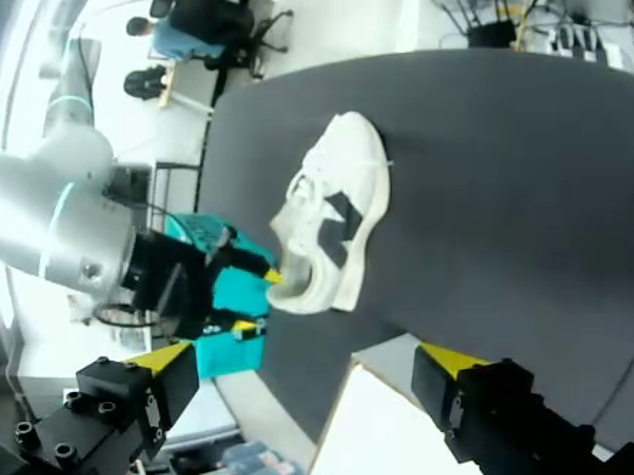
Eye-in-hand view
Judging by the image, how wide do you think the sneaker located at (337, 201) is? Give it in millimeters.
118 millimeters
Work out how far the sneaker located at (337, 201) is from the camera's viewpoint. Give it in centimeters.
38.1 centimeters
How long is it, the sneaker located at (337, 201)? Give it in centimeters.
27.8 centimeters
